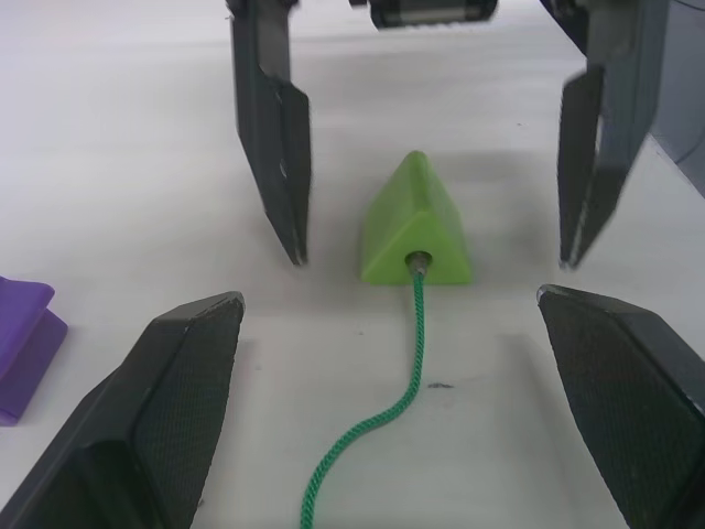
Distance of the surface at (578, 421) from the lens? 8.2cm
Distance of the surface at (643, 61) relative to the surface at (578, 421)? 8.1cm
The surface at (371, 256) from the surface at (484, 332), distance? 3.6cm
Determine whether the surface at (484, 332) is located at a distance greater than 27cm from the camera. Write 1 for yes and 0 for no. 0
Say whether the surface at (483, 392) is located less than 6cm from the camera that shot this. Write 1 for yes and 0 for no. 0
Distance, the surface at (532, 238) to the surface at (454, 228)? 3.0cm
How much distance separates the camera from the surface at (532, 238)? 13.3cm
